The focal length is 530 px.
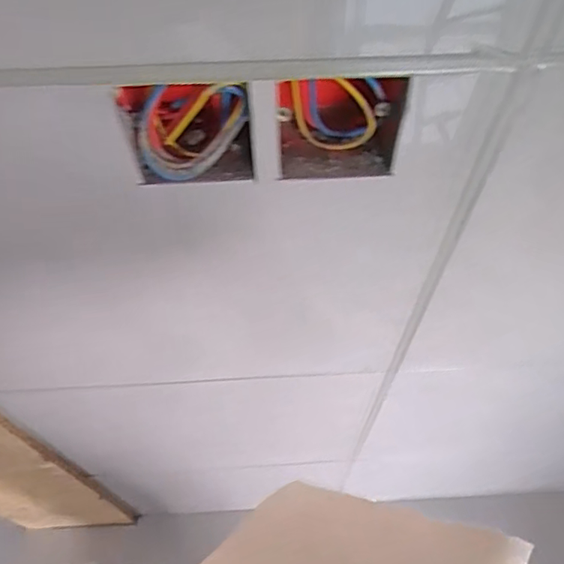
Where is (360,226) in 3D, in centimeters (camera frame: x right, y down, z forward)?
(5.7, -4.0, 38.4)

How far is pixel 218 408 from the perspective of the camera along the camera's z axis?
656 mm

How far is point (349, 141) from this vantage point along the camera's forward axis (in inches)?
13.60

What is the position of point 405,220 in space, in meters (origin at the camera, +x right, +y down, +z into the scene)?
(0.088, -0.044, 0.379)

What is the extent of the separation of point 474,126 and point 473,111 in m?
0.013

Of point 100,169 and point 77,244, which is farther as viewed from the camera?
point 77,244

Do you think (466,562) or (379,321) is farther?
(379,321)

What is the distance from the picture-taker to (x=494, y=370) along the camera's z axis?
25.06 inches

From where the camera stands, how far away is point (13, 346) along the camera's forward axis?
1.645ft

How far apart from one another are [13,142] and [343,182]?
0.646 ft

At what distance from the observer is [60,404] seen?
2.040 ft

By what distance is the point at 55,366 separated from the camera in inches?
21.37

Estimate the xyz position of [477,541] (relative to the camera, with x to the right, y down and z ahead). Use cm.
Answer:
(7.5, 10.0, 20.5)

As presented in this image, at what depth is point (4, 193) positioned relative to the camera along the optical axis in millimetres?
344

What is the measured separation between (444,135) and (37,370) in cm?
45.8

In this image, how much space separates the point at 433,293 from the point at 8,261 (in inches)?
13.62

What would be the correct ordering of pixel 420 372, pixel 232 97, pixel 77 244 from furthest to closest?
pixel 420 372 > pixel 77 244 > pixel 232 97

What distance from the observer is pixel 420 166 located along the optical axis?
33.5 cm

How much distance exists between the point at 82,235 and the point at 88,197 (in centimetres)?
4.2

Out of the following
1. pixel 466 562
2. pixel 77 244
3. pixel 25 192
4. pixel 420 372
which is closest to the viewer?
pixel 466 562

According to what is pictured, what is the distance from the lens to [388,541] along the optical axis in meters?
0.223

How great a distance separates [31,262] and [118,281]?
0.064 meters

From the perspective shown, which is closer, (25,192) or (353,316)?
(25,192)
